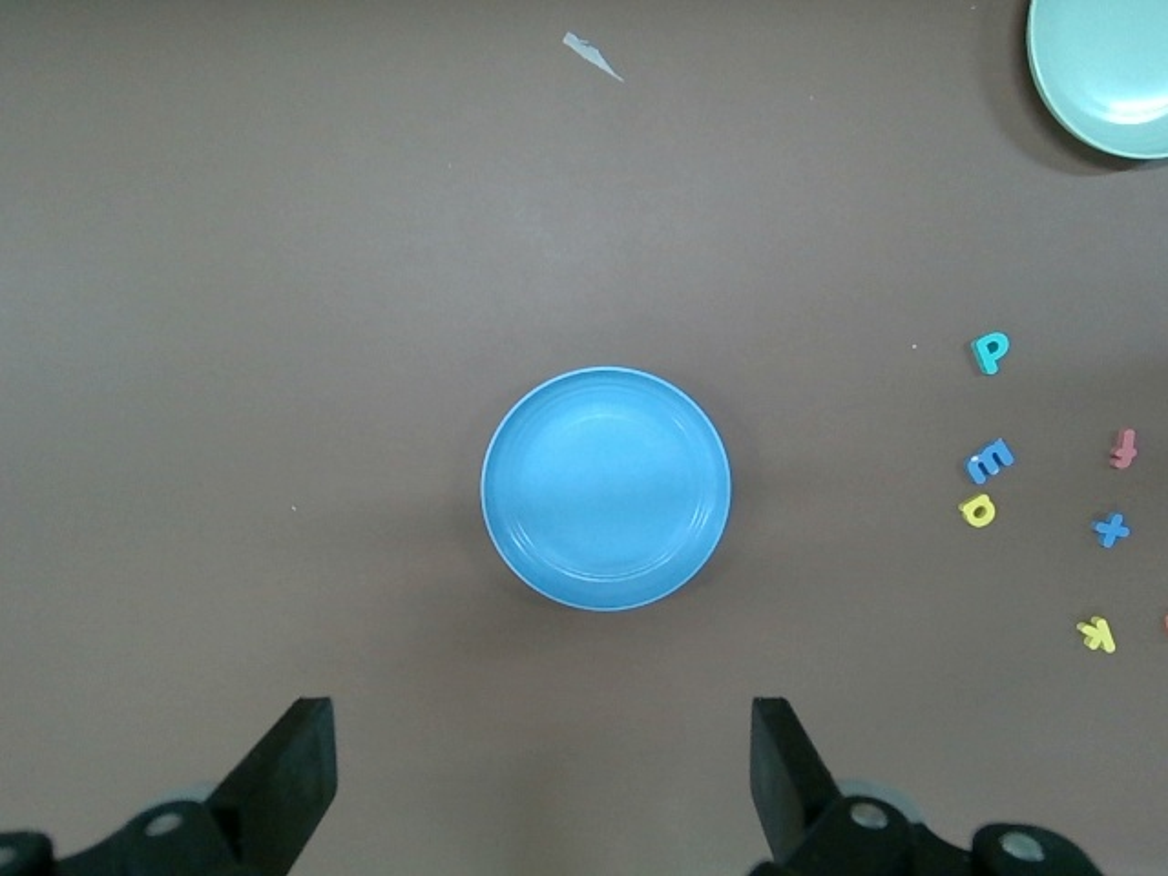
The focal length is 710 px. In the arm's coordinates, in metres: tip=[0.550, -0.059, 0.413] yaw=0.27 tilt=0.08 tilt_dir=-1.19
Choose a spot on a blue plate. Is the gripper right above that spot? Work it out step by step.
Blue plate: at (606, 469)
Going straight down, the gripper lands at: (572, 436)
Error right in the image ≈ 0.027 m
Error up in the image ≈ -0.028 m
Image right, in the arm's axes = (cos(yaw), sin(yaw)) = (cos(0.27), sin(0.27)) = (0.964, 0.267)
Image up, in the arm's axes = (-sin(yaw), cos(yaw)) = (-0.267, 0.964)
Move = error right × image right + error up × image up = 0.027 × (0.964, 0.267) + (-0.028) × (-0.267, 0.964) = (0.034, -0.020) m
Target = tip + move = (0.550, -0.059) + (0.034, -0.020) = (0.584, -0.079) m
Length of the move = √(0.034² + (-0.020)²) = 0.039 m
Lined up (within 0.02 m)? 0.039 ≥ 0.02, so no
